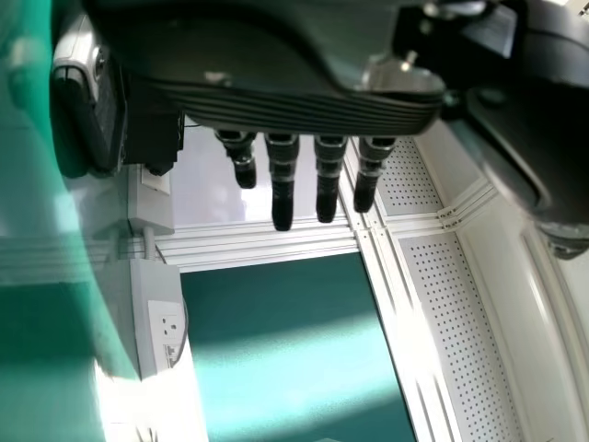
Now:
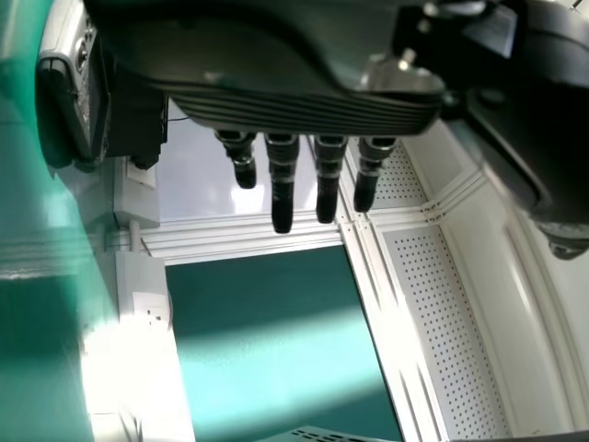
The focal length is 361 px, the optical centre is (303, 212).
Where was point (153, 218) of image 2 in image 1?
[167, 225]
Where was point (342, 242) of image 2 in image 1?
[358, 249]
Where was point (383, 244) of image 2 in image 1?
[399, 251]
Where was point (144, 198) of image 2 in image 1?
[159, 204]
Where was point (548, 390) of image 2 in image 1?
[563, 399]
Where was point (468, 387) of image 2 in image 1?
[483, 395]
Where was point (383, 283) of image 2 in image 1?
[399, 290]
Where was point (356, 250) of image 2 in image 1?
[372, 257]
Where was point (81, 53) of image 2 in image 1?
[98, 62]
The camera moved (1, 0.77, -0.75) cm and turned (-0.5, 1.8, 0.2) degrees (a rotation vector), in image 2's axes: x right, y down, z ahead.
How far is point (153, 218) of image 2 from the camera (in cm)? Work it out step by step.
Match in image 1: (167, 225)
Lens distortion: too large to triangulate
Depth ≈ 61.9 cm
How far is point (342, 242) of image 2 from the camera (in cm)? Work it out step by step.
Match in image 1: (358, 249)
Lens distortion: small
With the camera's turn undone = (358, 249) rotated by (0.5, -1.8, -0.2) degrees = (347, 245)
Shift in x = 347 - 342 = 5 px, too small to triangulate
Depth ≈ 80.5 cm
